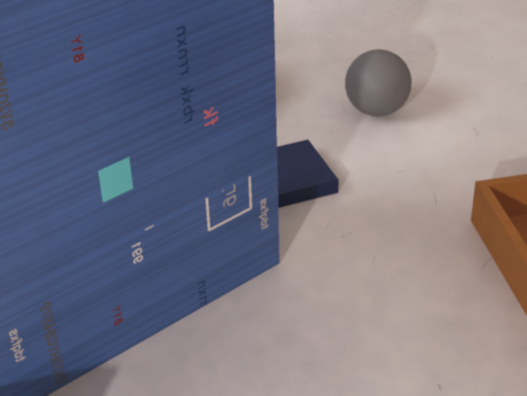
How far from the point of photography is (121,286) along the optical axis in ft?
1.589

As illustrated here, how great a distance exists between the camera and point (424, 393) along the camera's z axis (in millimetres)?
482

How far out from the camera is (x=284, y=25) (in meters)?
0.777

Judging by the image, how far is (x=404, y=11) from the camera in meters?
0.791

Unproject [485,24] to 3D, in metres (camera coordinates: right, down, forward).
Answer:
(0.165, -0.129, 0.771)

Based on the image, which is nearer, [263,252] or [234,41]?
[234,41]

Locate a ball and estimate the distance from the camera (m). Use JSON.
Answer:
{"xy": [378, 82], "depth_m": 0.644}

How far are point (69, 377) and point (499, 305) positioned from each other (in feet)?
0.713

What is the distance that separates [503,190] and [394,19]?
0.826 feet

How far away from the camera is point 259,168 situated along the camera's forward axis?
511mm

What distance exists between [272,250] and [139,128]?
0.426 ft

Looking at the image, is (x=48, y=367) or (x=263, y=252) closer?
(x=48, y=367)

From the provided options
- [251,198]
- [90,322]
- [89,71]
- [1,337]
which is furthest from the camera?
[251,198]

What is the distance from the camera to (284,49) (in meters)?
0.748

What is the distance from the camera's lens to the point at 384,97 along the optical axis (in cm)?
64.7

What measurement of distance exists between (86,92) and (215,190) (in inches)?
3.92

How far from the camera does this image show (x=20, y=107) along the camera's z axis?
1.317ft

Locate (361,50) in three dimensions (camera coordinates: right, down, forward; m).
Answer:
(0.071, -0.106, 0.744)
